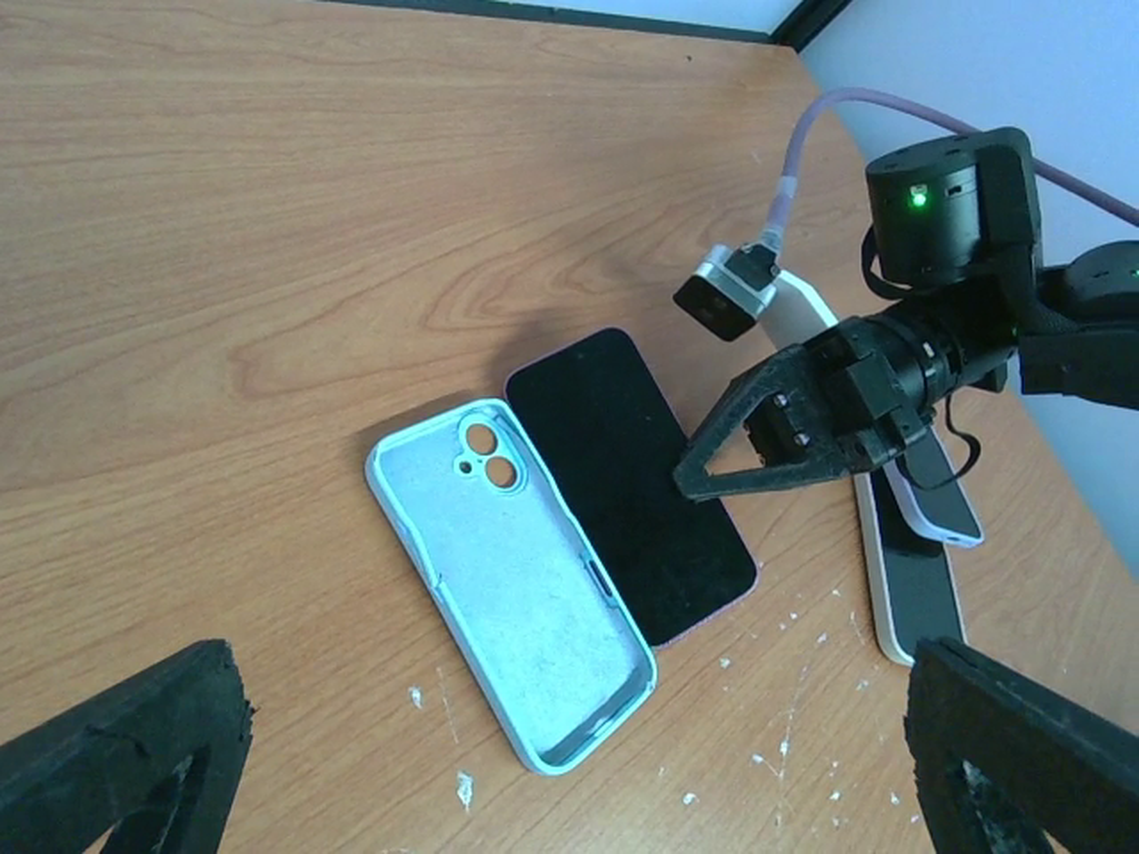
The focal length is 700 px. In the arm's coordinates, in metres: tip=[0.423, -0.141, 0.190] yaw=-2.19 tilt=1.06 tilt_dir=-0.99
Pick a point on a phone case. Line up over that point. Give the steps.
Phone case: at (556, 650)
Where the gripper would land: (278, 765)
Offset right in the image ≈ 0.104 m
Offset up in the image ≈ 0.048 m
Image right, in the arm's axes = (cos(yaw), sin(yaw)) = (cos(-2.19), sin(-2.19)) = (-0.580, -0.814)
Image up, in the arm's axes = (-sin(yaw), cos(yaw)) = (0.814, -0.580)
Move = offset right * image right + offset up * image up = 0.104 * (-0.580, -0.814) + 0.048 * (0.814, -0.580) = (-0.021, -0.112) m
Goal = tip + move = (0.423, -0.141) + (-0.021, -0.112) = (0.402, -0.253) m
Length of the move = sqrt((-0.021)^2 + (-0.112)^2) = 0.114 m
Lined up to begin with (within 0.02 m)? 0.114 >= 0.02, so no
